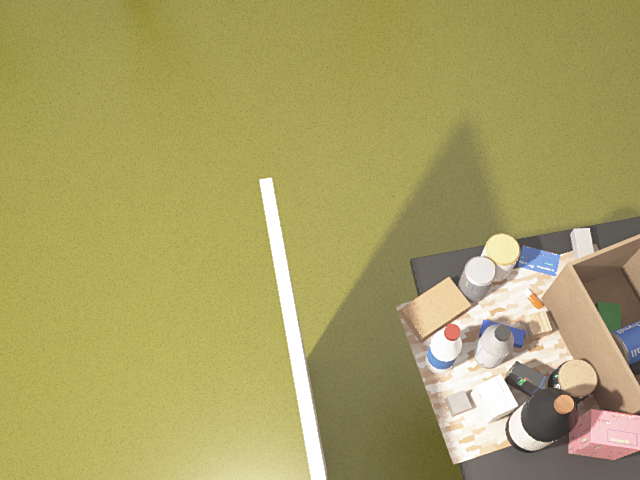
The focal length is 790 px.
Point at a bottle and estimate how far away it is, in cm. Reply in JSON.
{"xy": [444, 349], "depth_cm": 153.8}
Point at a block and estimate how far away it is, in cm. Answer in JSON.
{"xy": [536, 325], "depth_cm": 167.4}
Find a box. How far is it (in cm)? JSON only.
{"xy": [525, 379], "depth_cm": 158.6}
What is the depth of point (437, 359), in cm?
158.7
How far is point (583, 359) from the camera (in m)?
1.636
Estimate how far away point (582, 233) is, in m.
1.761
